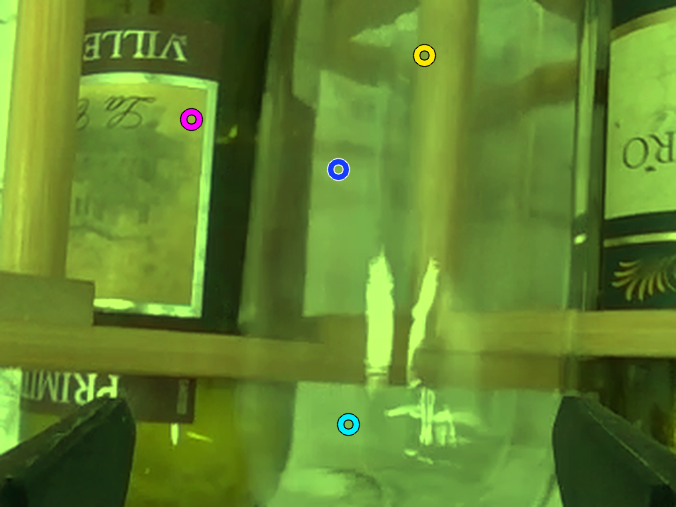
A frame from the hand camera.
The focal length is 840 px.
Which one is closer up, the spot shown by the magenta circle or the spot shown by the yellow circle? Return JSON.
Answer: {"result": "spot shown by the yellow circle"}
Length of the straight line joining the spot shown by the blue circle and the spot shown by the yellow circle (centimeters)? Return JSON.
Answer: {"result_cm": 2.9}
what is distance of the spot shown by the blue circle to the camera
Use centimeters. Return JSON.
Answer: {"result_cm": 17.5}
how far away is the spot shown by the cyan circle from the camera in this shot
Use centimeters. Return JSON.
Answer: {"result_cm": 16.8}
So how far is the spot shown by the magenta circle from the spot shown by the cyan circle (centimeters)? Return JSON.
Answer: {"result_cm": 8.9}
